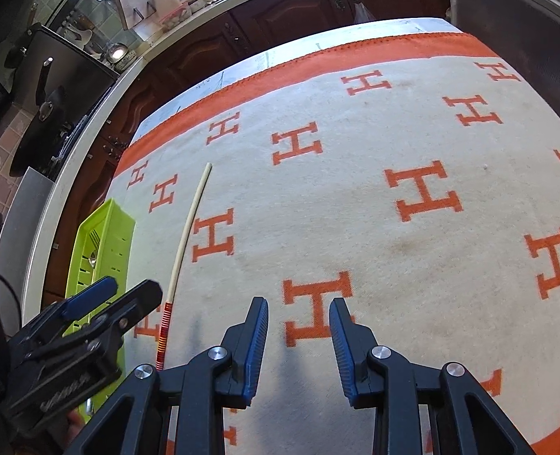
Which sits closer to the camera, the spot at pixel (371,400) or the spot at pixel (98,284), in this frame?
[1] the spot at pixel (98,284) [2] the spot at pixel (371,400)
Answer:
2
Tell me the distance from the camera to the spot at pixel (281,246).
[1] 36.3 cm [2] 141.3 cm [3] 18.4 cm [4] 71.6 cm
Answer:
3
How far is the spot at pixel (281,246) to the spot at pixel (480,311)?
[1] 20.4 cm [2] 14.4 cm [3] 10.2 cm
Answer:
2
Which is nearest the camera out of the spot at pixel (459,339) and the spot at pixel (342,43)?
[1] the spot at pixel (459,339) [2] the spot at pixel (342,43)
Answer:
1
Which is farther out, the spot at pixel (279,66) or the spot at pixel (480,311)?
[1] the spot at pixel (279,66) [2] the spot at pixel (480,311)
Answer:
1
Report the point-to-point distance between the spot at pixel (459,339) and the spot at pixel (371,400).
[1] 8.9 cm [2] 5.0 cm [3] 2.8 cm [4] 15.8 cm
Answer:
1
